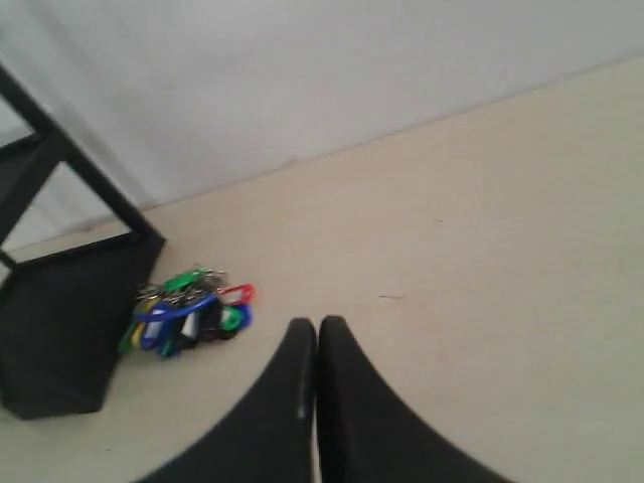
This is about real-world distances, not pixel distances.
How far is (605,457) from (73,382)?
414 mm

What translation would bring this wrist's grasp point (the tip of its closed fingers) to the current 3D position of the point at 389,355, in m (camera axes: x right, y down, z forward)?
(0.054, 0.072, 0.262)

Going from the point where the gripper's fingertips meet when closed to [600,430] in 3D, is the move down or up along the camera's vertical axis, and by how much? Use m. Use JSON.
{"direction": "down", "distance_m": 0.089}

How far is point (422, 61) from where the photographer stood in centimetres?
52.5

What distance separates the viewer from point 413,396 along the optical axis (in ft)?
1.148

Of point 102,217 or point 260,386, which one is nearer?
point 260,386

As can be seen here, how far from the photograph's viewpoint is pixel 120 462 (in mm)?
412

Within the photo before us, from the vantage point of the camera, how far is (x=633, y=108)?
0.469 metres

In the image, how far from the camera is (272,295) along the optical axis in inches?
19.03

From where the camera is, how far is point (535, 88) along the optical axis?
541mm

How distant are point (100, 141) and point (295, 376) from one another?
60.2 centimetres

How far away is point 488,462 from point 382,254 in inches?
7.98

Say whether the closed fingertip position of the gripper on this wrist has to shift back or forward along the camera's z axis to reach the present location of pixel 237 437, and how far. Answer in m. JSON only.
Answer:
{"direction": "back", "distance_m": 0.051}

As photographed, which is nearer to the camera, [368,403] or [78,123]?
[368,403]

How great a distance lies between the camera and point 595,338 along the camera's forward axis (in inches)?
12.92

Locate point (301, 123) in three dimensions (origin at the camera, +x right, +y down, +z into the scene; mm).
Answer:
(-23, -115, 582)

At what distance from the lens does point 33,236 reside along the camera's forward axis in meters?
0.733

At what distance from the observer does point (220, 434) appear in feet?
0.229

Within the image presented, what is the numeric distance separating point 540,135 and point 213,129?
360 millimetres

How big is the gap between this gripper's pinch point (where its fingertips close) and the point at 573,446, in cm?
24.4

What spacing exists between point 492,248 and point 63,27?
47.5 cm

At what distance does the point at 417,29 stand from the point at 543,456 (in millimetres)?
392

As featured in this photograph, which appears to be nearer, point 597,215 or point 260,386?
point 260,386

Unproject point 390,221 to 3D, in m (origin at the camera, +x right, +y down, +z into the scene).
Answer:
(0.070, 0.001, 0.492)

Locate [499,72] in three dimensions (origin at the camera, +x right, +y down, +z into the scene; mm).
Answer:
(190, -157, 530)

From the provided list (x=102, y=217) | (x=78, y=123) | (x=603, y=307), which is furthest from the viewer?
(x=102, y=217)

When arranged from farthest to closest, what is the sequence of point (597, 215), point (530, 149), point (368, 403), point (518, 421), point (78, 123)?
1. point (78, 123)
2. point (530, 149)
3. point (597, 215)
4. point (518, 421)
5. point (368, 403)
